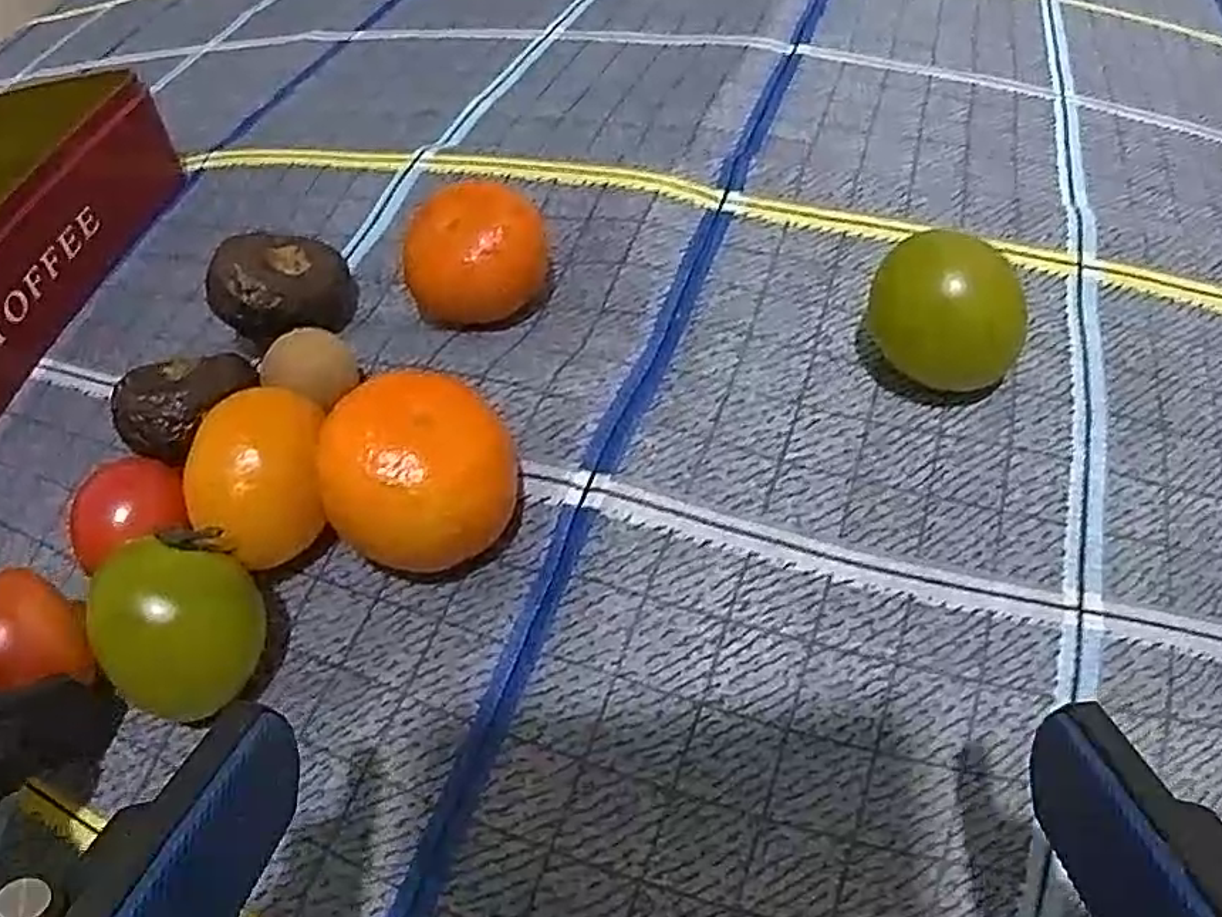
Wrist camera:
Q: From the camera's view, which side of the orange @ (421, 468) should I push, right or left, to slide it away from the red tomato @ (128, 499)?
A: left
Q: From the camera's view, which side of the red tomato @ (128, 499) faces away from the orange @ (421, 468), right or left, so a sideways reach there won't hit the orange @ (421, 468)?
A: left
